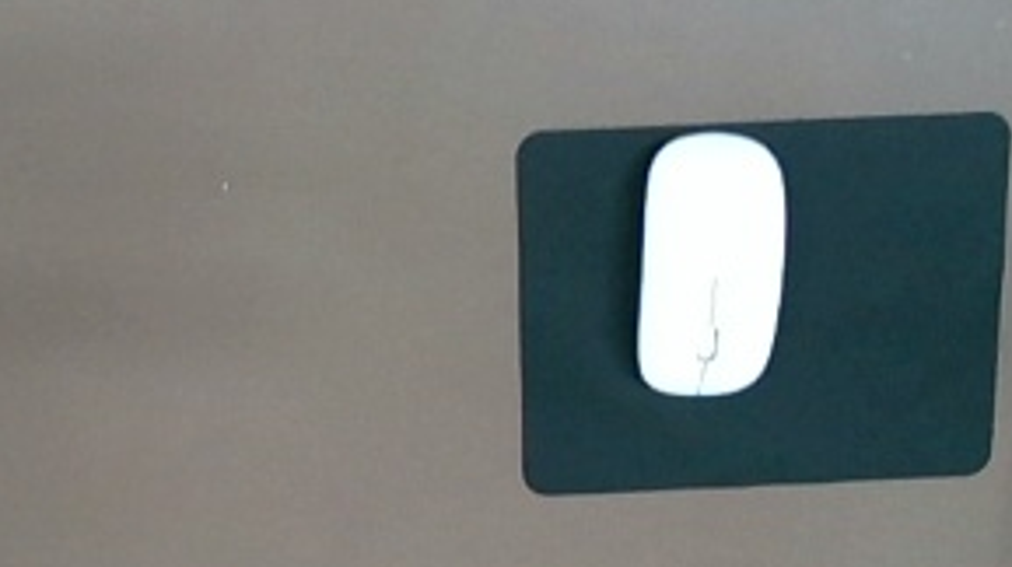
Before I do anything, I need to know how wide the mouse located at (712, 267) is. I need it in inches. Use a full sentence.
For the mouse located at (712, 267), the width is 2.3 in.
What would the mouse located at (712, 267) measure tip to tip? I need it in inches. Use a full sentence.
Measured end to end, the mouse located at (712, 267) is approximately 4.4 in.
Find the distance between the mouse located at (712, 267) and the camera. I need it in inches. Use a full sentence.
The mouse located at (712, 267) is at a depth of 22.4 in.
